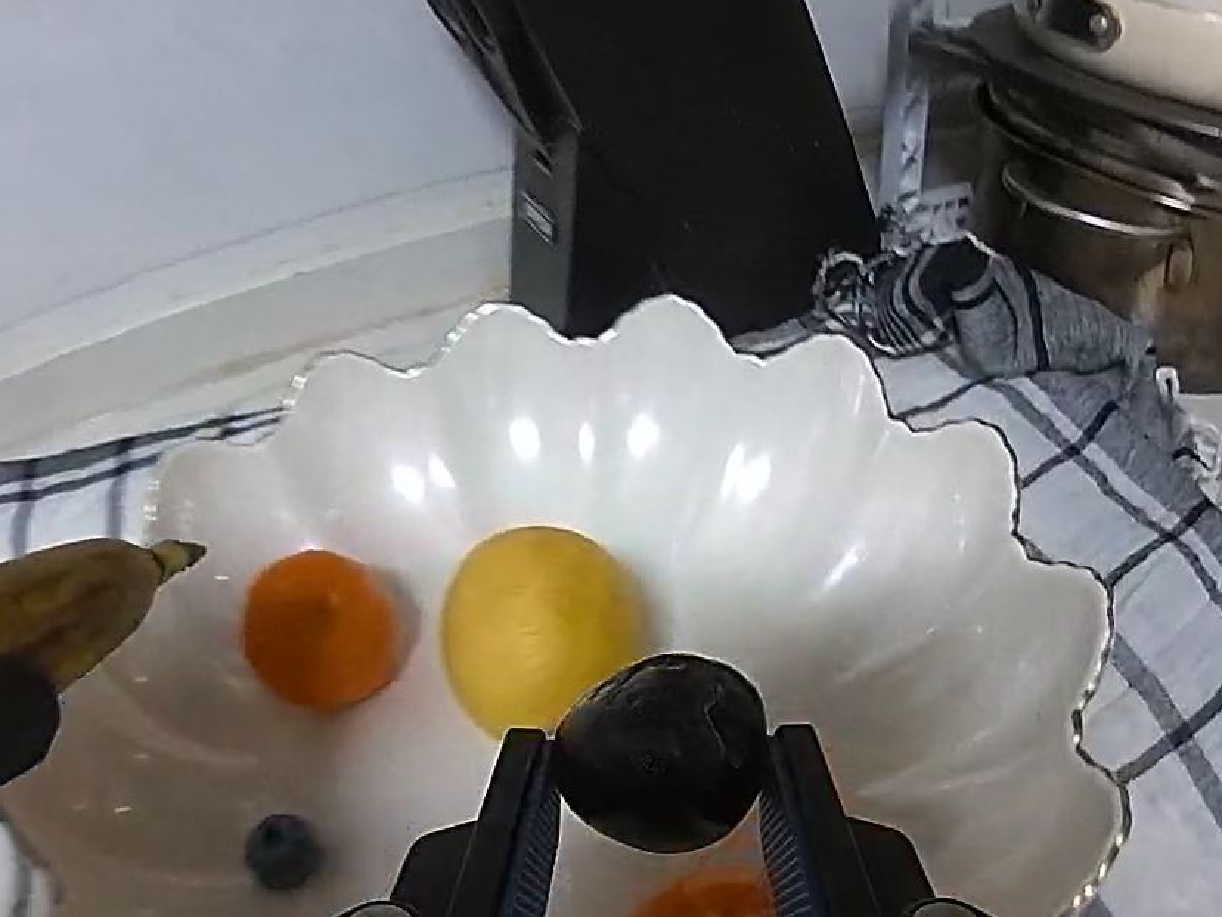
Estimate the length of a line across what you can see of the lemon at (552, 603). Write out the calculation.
True size ~ 5.6 cm
Opposite edges: (451, 688), (611, 555)
Size in pixels = sqrt((611 - 451)**2 + (688 - 555)**2) = 208 px
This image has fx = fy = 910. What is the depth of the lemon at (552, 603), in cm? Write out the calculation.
Depth = focal length * true size / size in pixels = 910 * 5.6 / 208 = 24.5 cm
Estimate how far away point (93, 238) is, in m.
0.38
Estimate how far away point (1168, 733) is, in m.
0.24
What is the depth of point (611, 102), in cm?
31.8
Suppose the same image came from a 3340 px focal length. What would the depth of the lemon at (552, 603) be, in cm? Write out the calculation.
Depth = focal length * true size / size in pixels = 3340 * 5.6 / 208 = 89.9 cm
